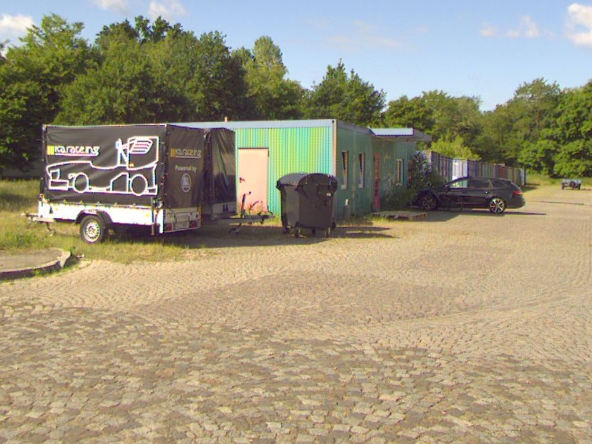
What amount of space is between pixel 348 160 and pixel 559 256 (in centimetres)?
1137

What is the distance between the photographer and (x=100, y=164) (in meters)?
14.1

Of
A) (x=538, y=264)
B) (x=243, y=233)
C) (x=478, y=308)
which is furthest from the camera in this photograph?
(x=243, y=233)

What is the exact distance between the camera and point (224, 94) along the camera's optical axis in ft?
199

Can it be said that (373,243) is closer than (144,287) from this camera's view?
No

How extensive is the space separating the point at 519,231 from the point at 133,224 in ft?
31.9

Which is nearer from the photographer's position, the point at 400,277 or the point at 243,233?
the point at 400,277

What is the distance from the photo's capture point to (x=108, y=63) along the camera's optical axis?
1843 inches

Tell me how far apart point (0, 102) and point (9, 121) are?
225 centimetres

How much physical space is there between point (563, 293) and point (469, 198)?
22174mm

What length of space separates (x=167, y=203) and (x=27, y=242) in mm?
2840

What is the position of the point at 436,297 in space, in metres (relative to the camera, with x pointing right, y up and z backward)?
(1.64, -0.85, -9.23)

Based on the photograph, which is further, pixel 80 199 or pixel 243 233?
pixel 243 233

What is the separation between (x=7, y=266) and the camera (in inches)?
406

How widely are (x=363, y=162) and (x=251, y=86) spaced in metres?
41.9

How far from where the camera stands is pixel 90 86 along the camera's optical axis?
4609 centimetres

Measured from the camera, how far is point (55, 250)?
38.4 ft

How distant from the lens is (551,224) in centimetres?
2240

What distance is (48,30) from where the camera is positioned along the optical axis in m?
71.7

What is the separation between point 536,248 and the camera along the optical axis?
613 inches

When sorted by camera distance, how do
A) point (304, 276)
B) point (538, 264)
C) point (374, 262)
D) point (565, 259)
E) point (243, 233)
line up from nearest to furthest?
point (304, 276), point (374, 262), point (538, 264), point (565, 259), point (243, 233)

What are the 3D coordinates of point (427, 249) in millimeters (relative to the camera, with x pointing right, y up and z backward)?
(2390, -463, -14267)

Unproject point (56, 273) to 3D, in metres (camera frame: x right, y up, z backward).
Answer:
(-3.49, -0.73, -10.38)
